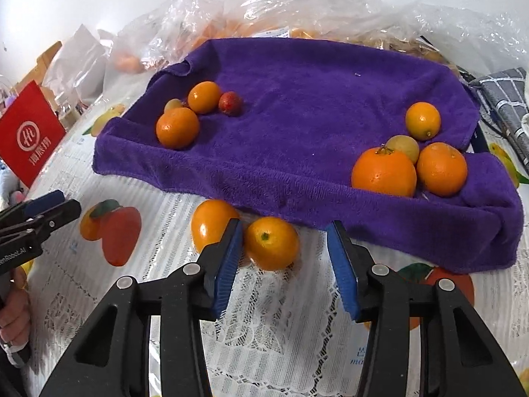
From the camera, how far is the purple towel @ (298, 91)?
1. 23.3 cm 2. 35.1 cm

1.

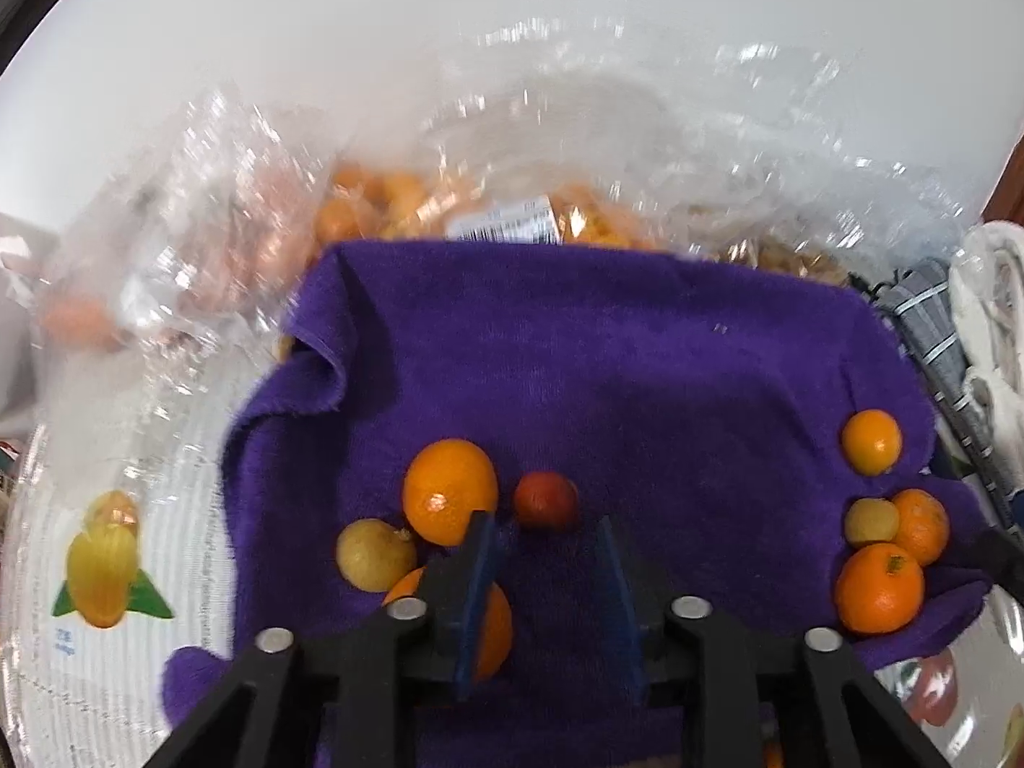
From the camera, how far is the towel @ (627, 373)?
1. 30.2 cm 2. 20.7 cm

2.

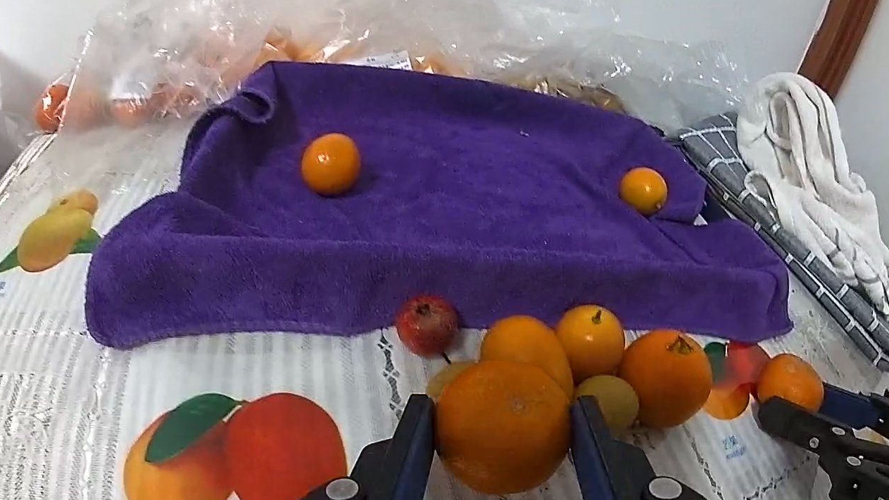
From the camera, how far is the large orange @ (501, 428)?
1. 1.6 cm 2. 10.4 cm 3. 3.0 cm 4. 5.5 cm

2.

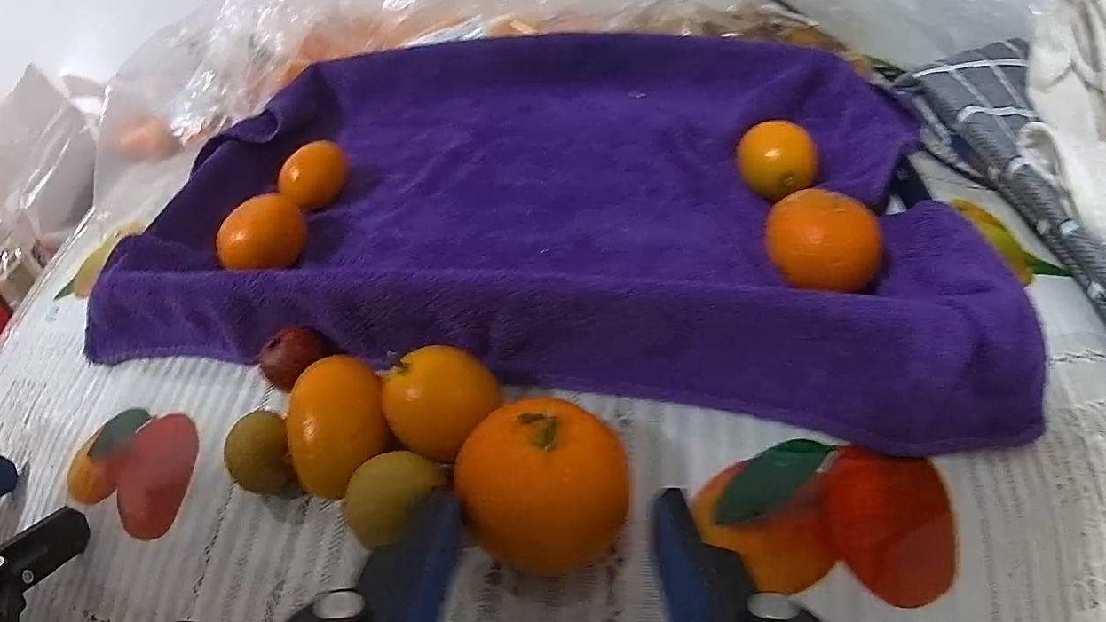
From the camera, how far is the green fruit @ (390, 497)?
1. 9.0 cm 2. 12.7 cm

2.

